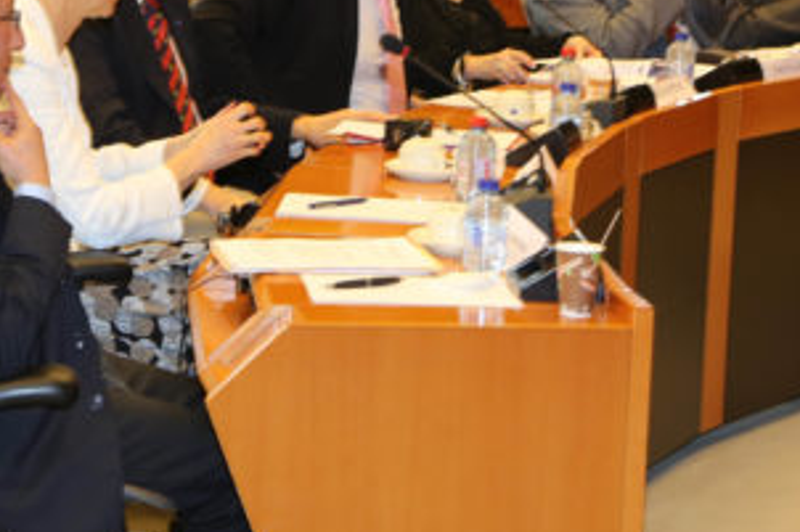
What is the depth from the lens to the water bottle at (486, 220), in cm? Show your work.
Opposite edges: (484, 178), (484, 271)
Actual size across the view: about 13.8 cm
Size in pixels = 271 - 178 = 93 px
Focal length: about 2160 px
Depth = focal length * actual size / size in pixels = 2160 * 13.8 / 93 = 320.5 cm
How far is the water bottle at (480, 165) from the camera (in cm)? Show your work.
Opposite edges: (473, 120), (476, 192)
Actual size across the view: about 12.4 cm
Size in pixels = sqrt((476 - 473)^2 + (192 - 120)^2) = 72 px
Depth = focal length * actual size / size in pixels = 2160 * 12.4 / 72 = 372.0 cm
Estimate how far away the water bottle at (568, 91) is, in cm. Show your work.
Opposite edges: (568, 45), (568, 122)
Actual size across the view: about 16.2 cm
Size in pixels = 122 - 45 = 77 px
Depth = focal length * actual size / size in pixels = 2160 * 16.2 / 77 = 454.4 cm
